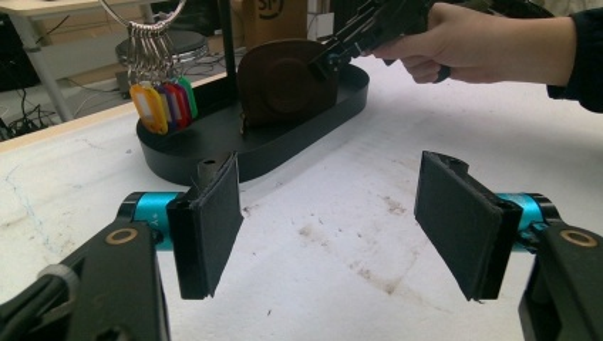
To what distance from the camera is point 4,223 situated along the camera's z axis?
9.12 inches

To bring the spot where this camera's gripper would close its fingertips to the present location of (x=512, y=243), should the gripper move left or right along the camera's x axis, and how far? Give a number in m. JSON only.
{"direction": "right", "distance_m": 0.040}

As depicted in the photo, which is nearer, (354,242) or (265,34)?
(354,242)

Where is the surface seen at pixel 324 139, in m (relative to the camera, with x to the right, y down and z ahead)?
(0.025, -0.033, 0.328)

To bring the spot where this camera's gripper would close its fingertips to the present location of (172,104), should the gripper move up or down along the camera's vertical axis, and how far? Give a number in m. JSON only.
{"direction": "up", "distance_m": 0.072}

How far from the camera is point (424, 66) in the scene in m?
0.331

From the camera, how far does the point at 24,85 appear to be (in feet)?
6.558

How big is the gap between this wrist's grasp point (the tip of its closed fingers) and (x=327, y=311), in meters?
0.097

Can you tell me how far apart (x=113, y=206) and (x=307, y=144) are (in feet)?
0.591

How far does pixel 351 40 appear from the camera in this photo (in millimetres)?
298

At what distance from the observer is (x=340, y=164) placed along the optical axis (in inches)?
11.57

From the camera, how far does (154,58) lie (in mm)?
277

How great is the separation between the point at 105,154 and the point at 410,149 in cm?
30.7

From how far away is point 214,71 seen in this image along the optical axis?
7.597ft

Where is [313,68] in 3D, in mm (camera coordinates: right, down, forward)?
(12, -105, 320)

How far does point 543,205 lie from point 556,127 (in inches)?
14.32

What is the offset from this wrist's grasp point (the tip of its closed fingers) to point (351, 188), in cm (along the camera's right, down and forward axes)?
(3.3, 0.8, 15.1)

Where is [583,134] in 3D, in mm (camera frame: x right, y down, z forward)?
(312, -40, 339)

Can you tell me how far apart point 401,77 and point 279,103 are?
243mm

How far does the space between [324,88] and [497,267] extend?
0.292m

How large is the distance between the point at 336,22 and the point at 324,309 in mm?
1451

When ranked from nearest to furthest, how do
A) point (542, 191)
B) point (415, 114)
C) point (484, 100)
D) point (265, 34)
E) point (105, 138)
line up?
point (542, 191)
point (105, 138)
point (415, 114)
point (484, 100)
point (265, 34)

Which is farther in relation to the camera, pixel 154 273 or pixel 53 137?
pixel 53 137

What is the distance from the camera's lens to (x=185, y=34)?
1171 mm

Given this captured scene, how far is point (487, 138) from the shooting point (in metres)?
0.331

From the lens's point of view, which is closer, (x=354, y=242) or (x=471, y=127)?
(x=354, y=242)

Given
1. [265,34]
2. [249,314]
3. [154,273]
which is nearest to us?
[154,273]
